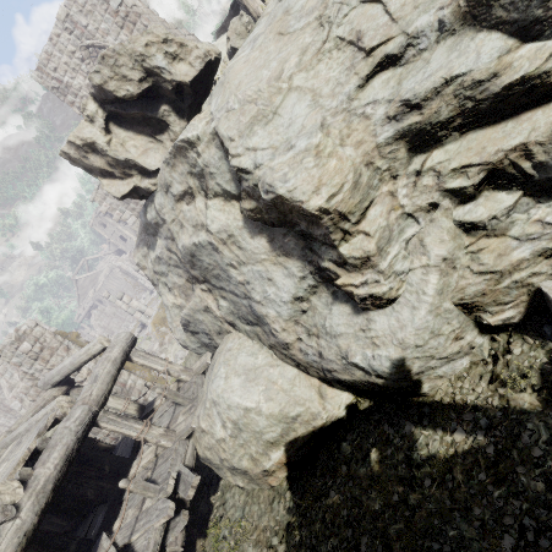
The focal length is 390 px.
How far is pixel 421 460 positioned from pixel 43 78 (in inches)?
977

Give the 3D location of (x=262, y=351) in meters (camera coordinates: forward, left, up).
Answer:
(8.57, 0.28, -1.71)

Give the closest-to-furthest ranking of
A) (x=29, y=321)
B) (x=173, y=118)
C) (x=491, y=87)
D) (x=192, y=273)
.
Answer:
(x=491, y=87), (x=173, y=118), (x=192, y=273), (x=29, y=321)

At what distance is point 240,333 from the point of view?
9.37 m

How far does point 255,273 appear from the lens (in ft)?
24.5

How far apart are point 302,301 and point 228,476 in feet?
16.1

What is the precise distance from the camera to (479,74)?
4.40 m

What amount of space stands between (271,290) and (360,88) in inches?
140

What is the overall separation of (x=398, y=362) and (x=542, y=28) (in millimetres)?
4202

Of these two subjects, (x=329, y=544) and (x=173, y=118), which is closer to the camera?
(x=329, y=544)

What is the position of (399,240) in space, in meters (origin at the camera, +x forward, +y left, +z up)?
(5.43, -1.73, 0.47)

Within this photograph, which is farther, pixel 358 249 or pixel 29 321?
pixel 29 321

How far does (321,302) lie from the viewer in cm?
674

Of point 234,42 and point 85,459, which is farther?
point 85,459

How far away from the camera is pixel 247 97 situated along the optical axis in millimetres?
5998

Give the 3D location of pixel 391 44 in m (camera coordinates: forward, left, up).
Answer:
(4.99, -1.41, 2.75)

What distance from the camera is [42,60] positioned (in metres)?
21.5

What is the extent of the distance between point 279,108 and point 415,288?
3137 millimetres

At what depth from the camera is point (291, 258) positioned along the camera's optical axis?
261 inches

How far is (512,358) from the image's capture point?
5282 mm

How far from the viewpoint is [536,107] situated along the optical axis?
4566mm

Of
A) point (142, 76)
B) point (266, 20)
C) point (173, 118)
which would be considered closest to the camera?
point (266, 20)

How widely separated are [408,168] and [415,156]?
0.17 meters
